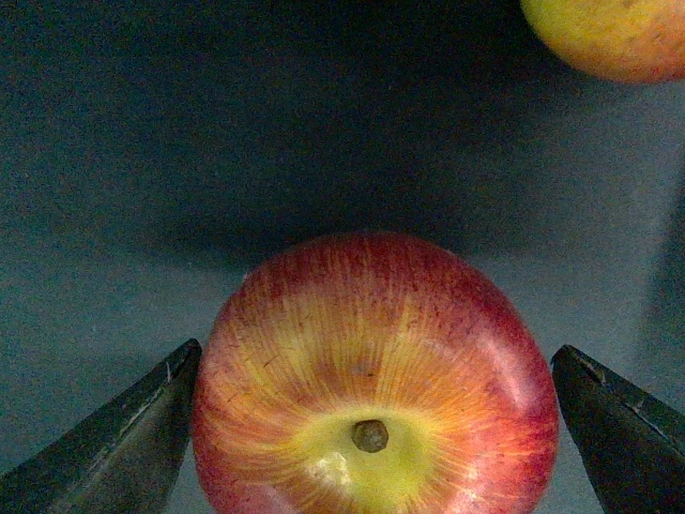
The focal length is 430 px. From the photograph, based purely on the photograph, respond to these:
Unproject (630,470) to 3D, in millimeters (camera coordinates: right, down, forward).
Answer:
(53, 38, 77)

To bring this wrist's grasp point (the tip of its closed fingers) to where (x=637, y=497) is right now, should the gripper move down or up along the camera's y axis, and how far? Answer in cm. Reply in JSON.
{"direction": "down", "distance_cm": 2.0}

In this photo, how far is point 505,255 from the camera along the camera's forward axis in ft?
0.465

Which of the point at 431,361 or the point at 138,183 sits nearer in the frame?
the point at 431,361

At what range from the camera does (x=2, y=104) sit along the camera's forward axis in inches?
4.99

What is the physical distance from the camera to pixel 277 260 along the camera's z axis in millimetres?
85

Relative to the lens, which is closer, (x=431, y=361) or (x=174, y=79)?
(x=431, y=361)

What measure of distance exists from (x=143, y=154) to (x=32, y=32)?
46mm

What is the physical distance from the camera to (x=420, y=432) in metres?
0.076

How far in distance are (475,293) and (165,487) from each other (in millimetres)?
70

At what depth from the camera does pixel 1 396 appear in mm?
140

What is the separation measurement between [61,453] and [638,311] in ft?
0.553

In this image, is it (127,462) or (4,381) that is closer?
(127,462)

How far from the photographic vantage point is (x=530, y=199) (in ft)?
0.458

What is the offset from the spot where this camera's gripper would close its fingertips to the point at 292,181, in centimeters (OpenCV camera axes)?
(-2.4, -4.8, 3.5)

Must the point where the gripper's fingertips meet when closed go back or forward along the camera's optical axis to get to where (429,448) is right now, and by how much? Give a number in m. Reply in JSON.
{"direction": "back", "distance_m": 0.024}

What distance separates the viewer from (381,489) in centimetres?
7.7

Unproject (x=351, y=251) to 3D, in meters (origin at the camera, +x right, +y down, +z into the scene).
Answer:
(0.002, -0.002, 0.080)

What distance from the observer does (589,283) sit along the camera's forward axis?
145mm

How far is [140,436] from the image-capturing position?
0.239ft

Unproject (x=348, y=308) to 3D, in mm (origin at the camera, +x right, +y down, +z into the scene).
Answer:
(1, 8, 73)

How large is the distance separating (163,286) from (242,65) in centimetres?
7.4

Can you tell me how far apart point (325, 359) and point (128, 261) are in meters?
0.093

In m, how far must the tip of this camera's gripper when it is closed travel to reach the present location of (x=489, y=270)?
0.062

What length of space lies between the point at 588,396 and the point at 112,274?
0.446 ft
